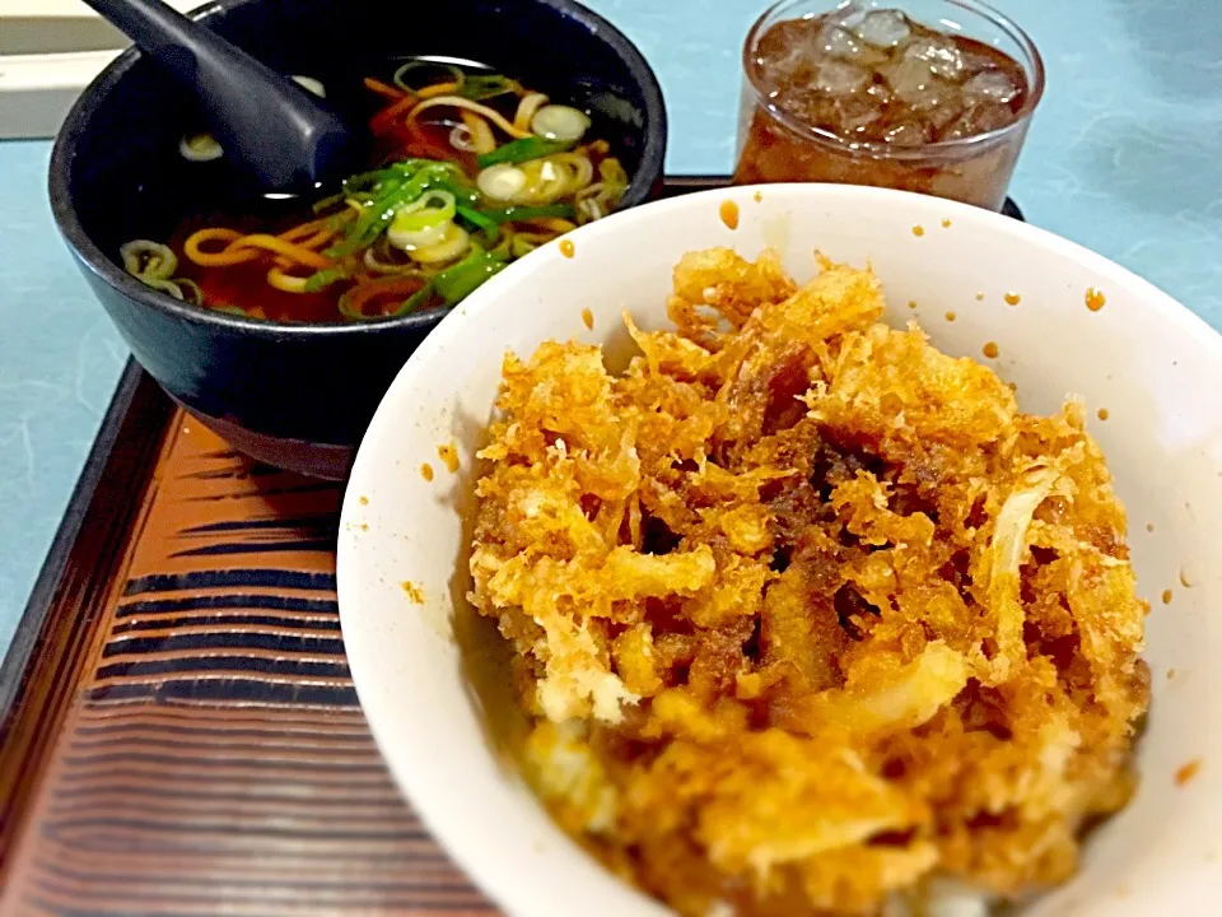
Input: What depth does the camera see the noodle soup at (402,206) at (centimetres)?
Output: 32 cm
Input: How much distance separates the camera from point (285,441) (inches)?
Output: 11 in
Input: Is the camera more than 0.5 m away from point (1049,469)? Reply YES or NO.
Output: NO
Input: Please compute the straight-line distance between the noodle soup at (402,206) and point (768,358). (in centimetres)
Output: 12 cm
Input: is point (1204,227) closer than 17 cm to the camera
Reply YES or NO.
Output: NO
